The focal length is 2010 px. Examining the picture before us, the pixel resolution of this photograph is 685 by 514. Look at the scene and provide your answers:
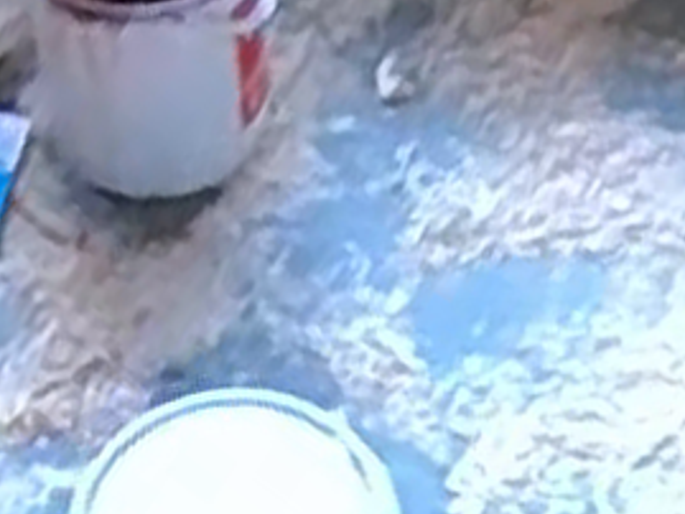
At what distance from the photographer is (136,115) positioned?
1.486m

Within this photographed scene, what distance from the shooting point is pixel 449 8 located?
66.89 inches

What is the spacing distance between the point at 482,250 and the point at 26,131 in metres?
0.381

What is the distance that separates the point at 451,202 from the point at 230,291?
0.621 feet

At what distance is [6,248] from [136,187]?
119 mm

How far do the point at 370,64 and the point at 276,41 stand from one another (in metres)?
0.081

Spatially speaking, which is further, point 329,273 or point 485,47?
point 485,47

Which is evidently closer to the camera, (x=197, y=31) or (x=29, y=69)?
(x=197, y=31)

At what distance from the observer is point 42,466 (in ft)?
4.662

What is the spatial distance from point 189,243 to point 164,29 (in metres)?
0.183

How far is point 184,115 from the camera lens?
4.904 feet

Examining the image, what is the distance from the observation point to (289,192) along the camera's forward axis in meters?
1.573

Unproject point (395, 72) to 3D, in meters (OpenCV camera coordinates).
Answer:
(0.044, -0.152, 1.651)

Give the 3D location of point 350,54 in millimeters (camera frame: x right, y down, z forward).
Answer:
(6, -168, 1665)

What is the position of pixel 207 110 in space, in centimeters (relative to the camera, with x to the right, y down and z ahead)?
(-10.1, -11.0, 150.5)

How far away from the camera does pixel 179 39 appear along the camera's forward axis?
145.4 centimetres

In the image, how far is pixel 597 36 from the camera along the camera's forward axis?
168.5cm

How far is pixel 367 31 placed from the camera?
168.6 centimetres

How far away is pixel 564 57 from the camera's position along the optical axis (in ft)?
5.464

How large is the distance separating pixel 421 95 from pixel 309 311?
0.782ft

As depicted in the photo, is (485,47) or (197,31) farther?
(485,47)
